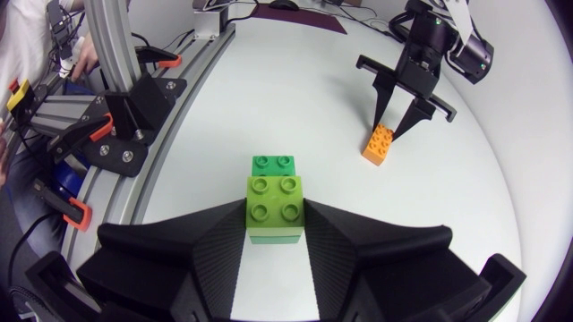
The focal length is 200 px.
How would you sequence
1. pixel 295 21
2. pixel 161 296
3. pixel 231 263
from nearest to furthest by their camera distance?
pixel 161 296 → pixel 231 263 → pixel 295 21

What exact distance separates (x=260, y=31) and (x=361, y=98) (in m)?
0.341

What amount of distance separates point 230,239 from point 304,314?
15.2cm

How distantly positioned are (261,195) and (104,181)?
0.590 ft

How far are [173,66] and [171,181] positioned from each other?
0.628ft

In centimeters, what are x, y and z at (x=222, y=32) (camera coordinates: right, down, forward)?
(-12.3, -25.8, 38.1)

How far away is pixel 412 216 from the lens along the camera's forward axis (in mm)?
229

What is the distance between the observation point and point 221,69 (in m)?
0.357

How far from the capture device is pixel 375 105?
1.195ft

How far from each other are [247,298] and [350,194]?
169mm

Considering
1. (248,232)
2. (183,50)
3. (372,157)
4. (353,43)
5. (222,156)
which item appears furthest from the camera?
(353,43)

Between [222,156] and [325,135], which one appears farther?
[325,135]

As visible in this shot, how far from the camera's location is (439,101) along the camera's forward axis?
0.687 feet

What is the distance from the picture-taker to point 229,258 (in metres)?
0.071

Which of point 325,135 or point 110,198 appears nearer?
point 110,198

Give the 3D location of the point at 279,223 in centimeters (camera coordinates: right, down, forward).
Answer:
(0.0, 4.0, 10.8)

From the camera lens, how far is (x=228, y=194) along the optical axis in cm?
21.7

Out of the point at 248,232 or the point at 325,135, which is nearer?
the point at 248,232

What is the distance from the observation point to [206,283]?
0.045 m

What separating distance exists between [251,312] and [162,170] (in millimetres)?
188

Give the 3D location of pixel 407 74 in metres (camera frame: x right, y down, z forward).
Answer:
(0.137, -0.081, 0.175)

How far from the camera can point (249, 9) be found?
646 mm

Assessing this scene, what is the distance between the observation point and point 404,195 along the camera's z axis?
0.813 feet
